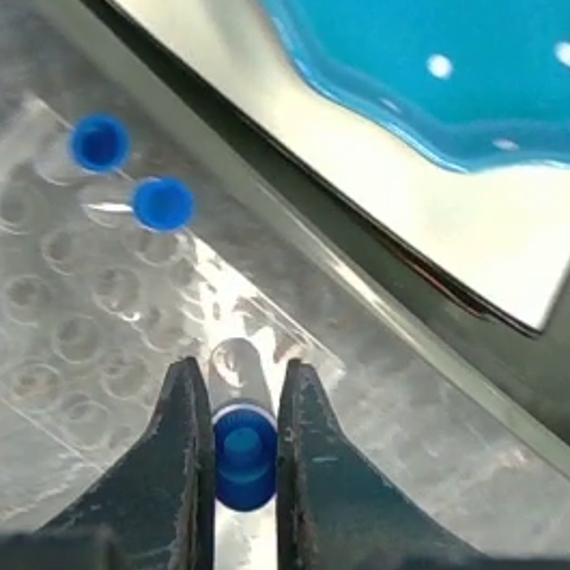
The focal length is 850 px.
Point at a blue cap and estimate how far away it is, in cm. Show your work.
Position in the image: (162, 201)
Endpoints: (135, 209), (192, 198)
Size in pixels = sqrt((192 - 135)**2 + (209 - 198)**2) = 58 px
Physical size ~ 1.4 cm
Depth = focal length * physical size / size in pixels = 850 * 1.4 / 58 = 20.5 cm
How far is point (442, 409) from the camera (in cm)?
33.6
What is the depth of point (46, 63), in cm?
27.5
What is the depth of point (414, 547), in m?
0.074
